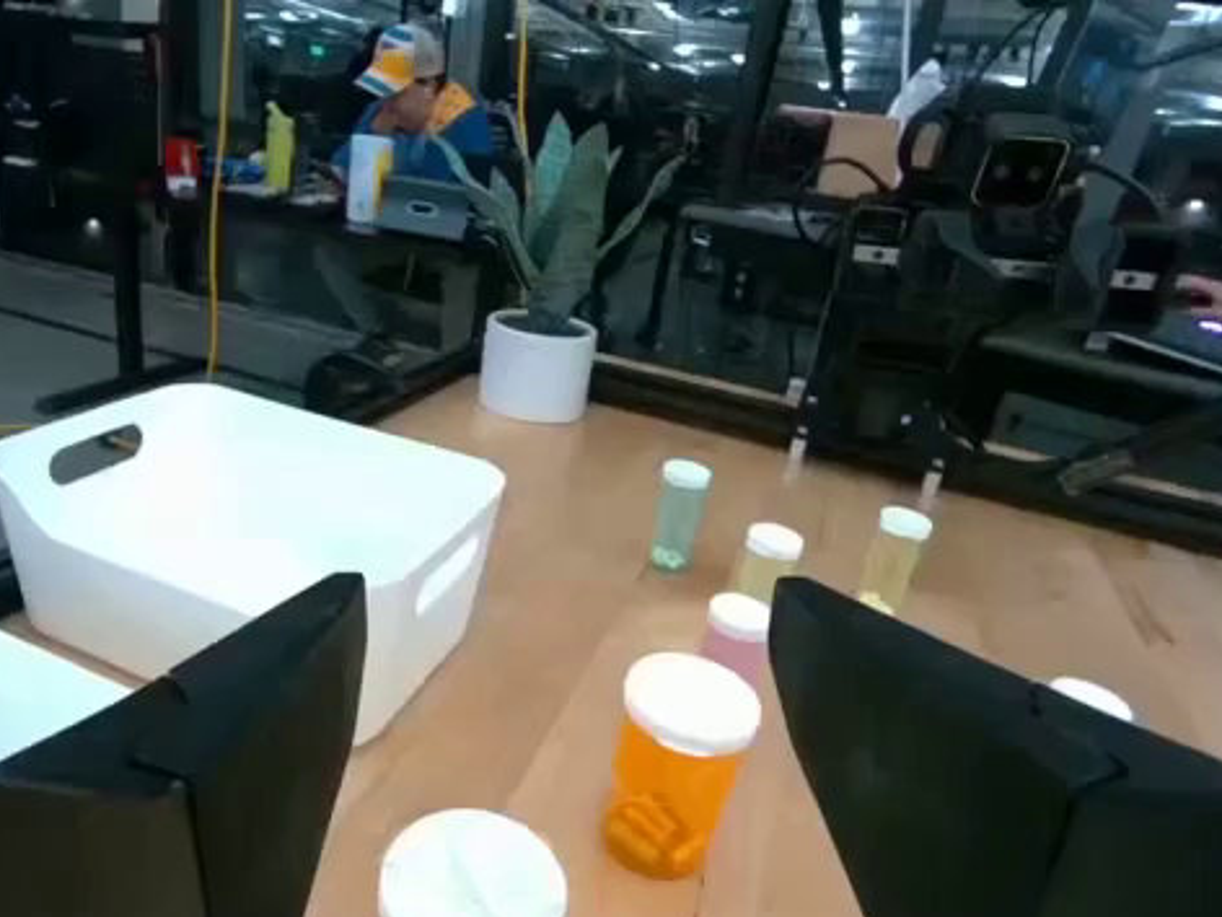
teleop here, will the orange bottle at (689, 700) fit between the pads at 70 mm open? yes
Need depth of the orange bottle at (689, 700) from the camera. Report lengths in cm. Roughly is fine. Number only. 27
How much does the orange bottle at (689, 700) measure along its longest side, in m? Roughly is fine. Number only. 0.08
